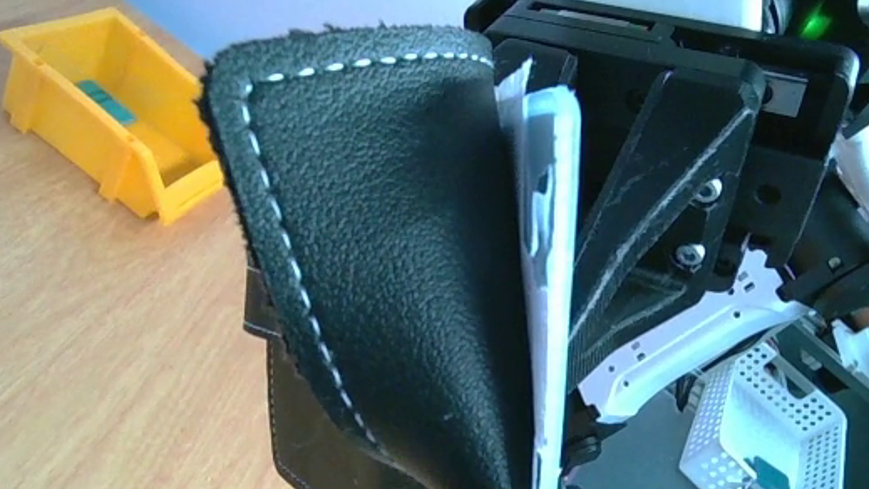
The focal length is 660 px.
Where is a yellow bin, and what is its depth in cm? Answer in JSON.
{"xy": [84, 102], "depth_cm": 51.8}
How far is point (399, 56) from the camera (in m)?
0.066
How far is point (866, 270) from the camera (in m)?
0.444
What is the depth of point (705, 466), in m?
0.824
